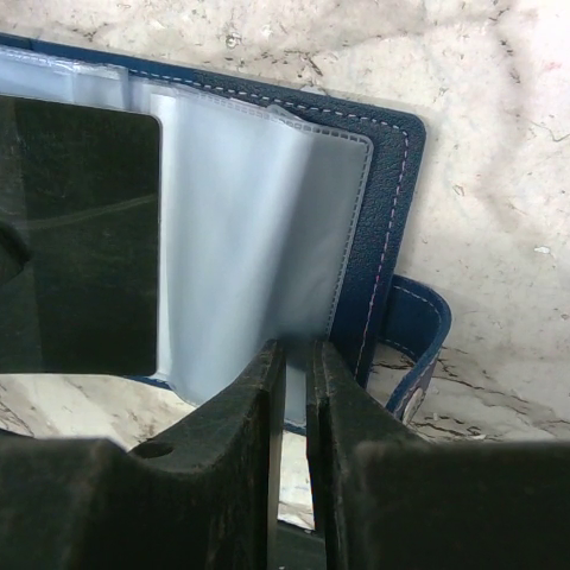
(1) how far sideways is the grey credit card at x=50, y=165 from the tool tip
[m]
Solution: left 0.062 metres
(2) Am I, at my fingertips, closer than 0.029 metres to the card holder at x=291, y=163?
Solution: no
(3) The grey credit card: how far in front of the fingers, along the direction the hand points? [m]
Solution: 0.027 metres
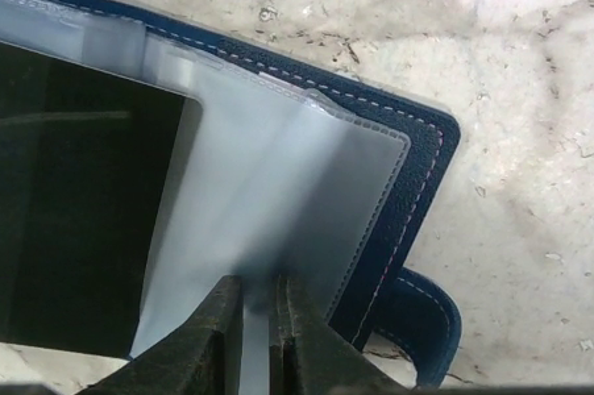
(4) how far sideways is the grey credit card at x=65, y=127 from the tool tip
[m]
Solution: left 0.044 metres
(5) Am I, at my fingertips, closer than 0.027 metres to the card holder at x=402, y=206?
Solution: no
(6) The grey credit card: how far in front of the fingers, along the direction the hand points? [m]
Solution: 0.019 metres
